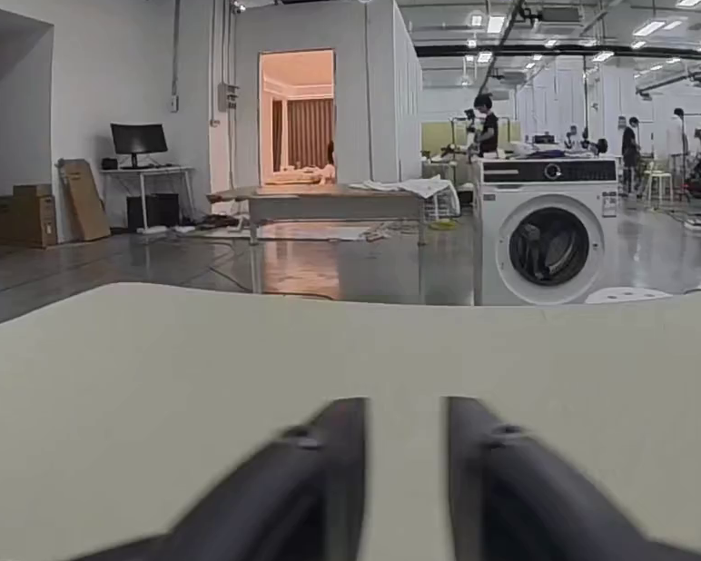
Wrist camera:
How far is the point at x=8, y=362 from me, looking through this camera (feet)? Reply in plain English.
Looks like 2.3 ft.
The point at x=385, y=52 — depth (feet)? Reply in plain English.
I'd say 21.7 ft.
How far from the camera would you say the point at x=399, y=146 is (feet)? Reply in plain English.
The point at x=399, y=146 sits about 22.9 ft away.
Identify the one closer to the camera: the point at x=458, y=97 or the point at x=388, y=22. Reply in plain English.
That would be the point at x=388, y=22.
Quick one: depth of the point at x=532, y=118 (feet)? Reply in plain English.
It's 23.2 ft away.
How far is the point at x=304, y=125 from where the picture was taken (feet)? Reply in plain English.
23.7 ft or so.
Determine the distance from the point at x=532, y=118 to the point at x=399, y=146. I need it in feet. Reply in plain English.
roughly 7.0 ft
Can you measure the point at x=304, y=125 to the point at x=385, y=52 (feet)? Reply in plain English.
~5.2 ft
